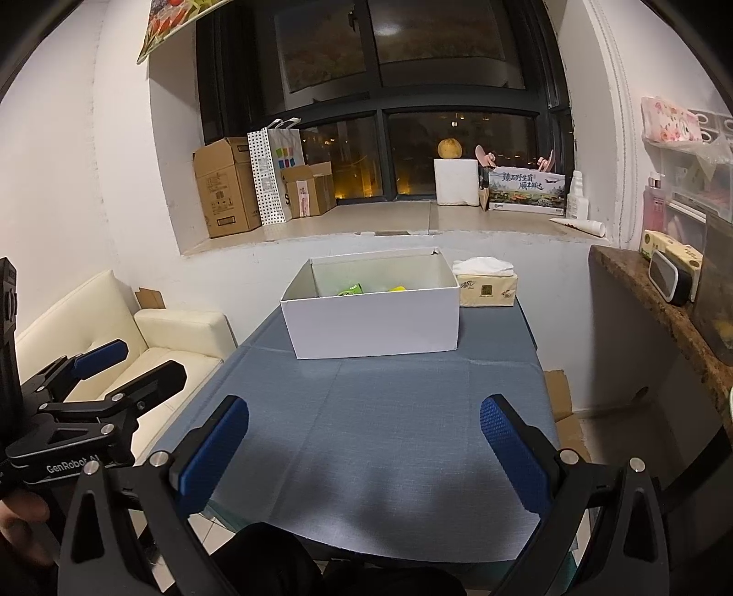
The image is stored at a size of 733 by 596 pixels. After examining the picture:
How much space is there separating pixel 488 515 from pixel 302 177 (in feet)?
3.664

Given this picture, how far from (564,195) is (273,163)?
3.551ft

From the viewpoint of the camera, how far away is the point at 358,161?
3.679ft

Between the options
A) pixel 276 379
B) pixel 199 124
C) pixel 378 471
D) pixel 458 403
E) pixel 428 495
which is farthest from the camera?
pixel 199 124

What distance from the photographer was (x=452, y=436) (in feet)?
1.049

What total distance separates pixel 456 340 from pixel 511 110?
3.475 ft

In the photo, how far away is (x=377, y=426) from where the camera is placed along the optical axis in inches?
13.85

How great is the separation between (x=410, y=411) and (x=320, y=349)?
0.194m

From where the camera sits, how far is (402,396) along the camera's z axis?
39.2 cm

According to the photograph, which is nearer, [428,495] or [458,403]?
[428,495]

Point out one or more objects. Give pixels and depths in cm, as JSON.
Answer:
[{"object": "printed carton", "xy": [527, 191], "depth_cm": 78.5}]

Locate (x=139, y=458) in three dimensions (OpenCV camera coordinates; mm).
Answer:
(-669, 426, 566)

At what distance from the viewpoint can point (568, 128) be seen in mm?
675

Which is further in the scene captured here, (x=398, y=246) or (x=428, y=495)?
(x=398, y=246)

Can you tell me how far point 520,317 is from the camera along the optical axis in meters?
0.518

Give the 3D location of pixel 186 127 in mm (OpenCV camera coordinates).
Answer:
(-720, -779, 795)

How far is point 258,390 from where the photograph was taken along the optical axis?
43.5 cm

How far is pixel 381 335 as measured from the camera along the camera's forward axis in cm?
45.4
